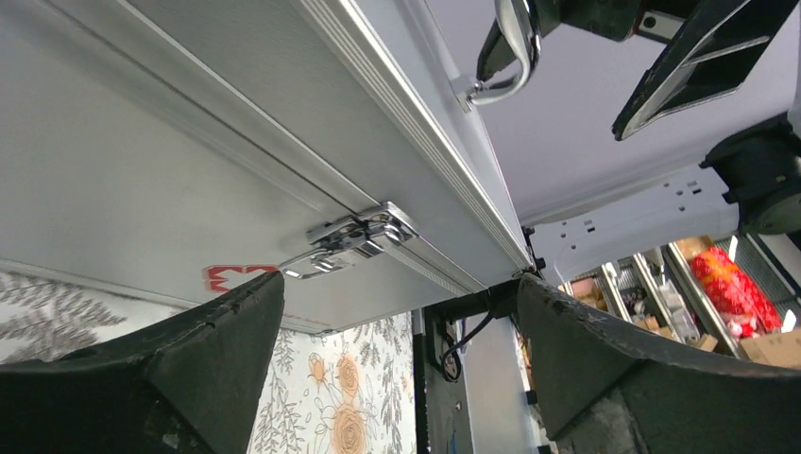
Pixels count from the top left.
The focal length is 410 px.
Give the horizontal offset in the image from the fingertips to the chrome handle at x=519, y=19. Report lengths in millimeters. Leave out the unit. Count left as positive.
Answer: -54
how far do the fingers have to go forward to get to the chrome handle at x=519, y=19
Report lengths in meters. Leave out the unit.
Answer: 0.106
